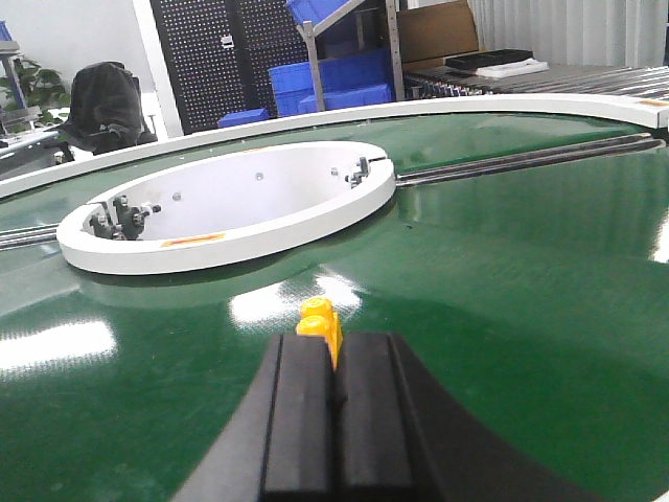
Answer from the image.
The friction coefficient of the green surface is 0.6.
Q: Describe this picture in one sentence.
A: Dark gripper fingers reach over a shiny green surface toward a small yellow-orange object, with a white rounded rim behind it and blue boxes in the background.
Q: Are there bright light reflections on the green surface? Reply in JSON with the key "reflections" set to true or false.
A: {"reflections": true}
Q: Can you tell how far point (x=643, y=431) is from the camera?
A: Approx. 0.31 metres.
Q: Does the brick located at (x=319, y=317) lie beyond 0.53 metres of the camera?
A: Nope.
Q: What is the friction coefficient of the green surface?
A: The green surface has a friction coefficient of 0.6.
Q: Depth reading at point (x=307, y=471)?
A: Approx. 0.08 metres.
